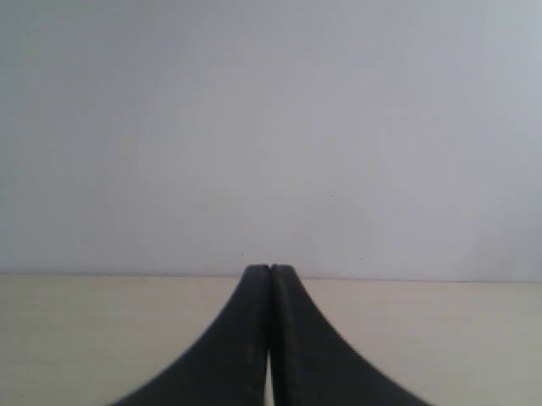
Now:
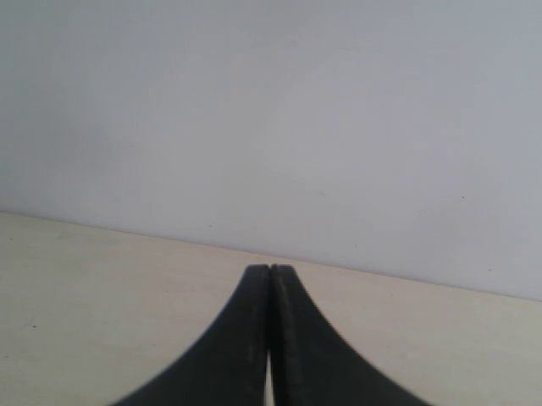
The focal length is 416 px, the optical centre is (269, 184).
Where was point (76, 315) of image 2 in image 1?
out of view
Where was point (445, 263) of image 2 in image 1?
[323, 258]
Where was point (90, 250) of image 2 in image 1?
out of view
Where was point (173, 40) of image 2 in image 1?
[18, 54]
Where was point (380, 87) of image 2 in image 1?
[247, 99]
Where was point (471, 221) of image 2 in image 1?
[340, 217]
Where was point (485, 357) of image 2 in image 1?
[360, 340]
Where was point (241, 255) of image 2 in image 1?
[124, 280]
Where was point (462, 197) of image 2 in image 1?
[331, 196]
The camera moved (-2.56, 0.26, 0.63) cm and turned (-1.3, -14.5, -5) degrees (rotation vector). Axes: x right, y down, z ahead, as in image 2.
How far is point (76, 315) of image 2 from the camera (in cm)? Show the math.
In image 1: out of view, so can't triangulate
Depth by eye: about 47.1 cm
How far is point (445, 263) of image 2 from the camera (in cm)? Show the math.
In image 1: (323, 258)
Lens distortion: small
Corrected for the turn = (323, 258) rotated by (1.3, 14.5, 5) degrees = (429, 262)
Shift in x = 429 - 445 = -16 px
Pixels from centre = 429 - 269 = 160 px
Depth = (focal length * move right - pixels from centre * move ahead) / shift = (416 * (-2.56) - 160 * 0.63) / (-16) = (-1064.96 - 100.8) / (-16) = -1165.76 / (-16) = 72.9 cm
